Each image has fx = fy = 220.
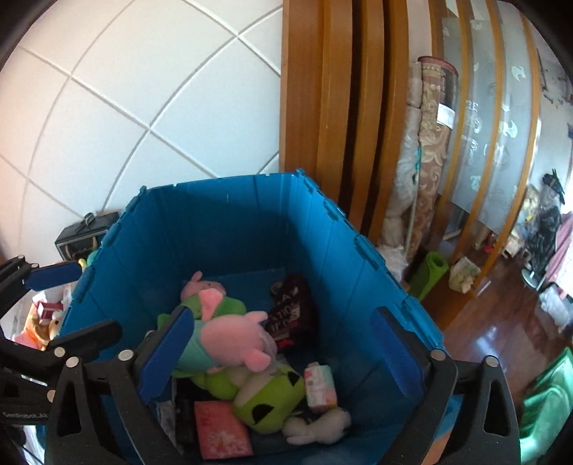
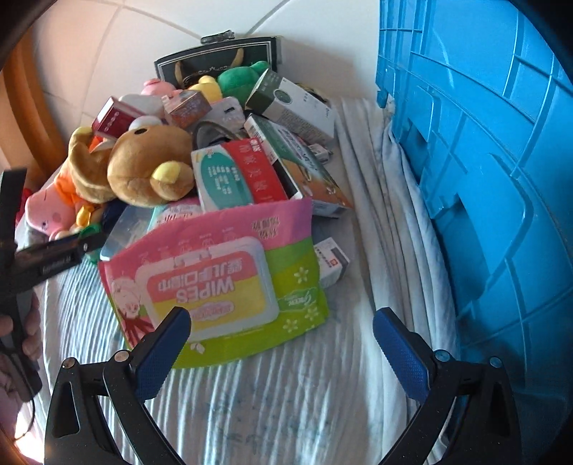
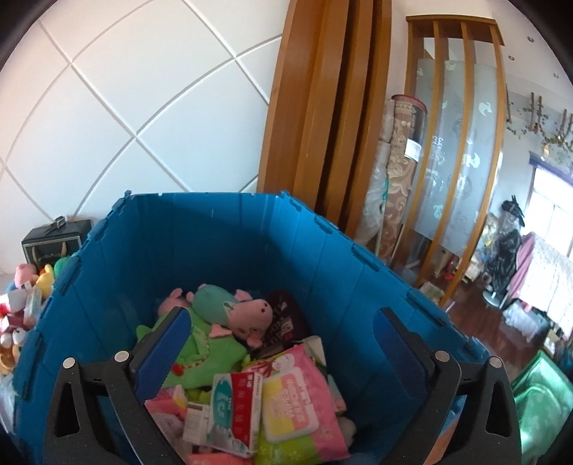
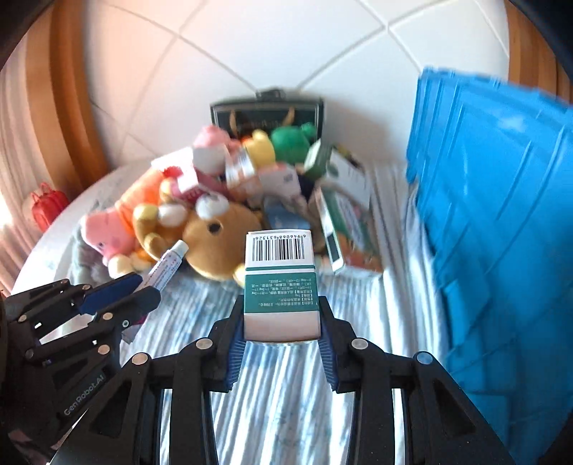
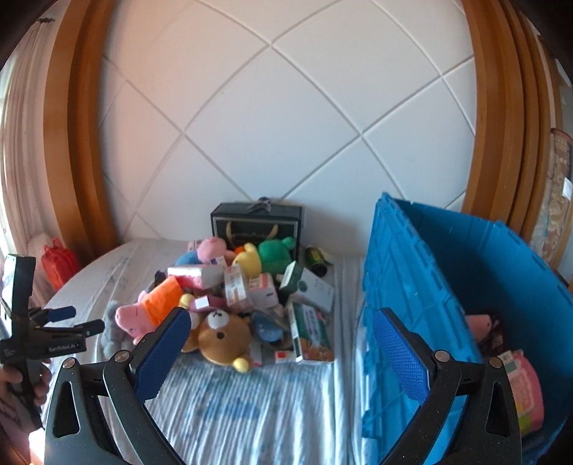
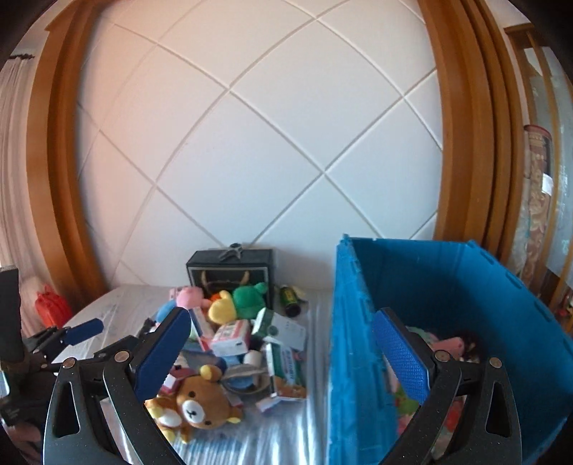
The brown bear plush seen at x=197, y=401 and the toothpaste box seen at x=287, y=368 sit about 0.227 m from each other.
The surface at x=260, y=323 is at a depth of 0.544 m.
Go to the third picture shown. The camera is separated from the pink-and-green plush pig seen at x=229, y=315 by 0.448 m.
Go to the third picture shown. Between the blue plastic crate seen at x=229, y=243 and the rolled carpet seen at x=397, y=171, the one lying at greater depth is the rolled carpet.
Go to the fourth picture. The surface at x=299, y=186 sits 0.366 m from the camera.
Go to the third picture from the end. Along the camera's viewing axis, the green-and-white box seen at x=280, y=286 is 0.109 m out.
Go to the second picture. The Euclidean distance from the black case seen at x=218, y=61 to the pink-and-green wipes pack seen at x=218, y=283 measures 0.486 m.
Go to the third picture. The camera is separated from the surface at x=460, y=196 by 0.962 m.
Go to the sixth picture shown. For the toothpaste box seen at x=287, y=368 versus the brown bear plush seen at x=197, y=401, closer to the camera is the brown bear plush.
